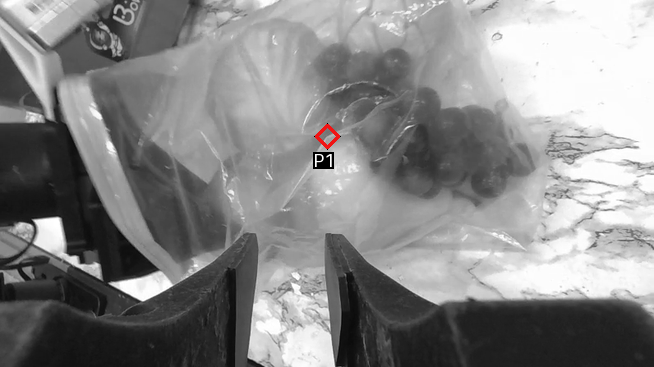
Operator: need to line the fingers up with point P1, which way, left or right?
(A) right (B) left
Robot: A
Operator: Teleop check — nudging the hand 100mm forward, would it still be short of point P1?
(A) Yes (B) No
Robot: B
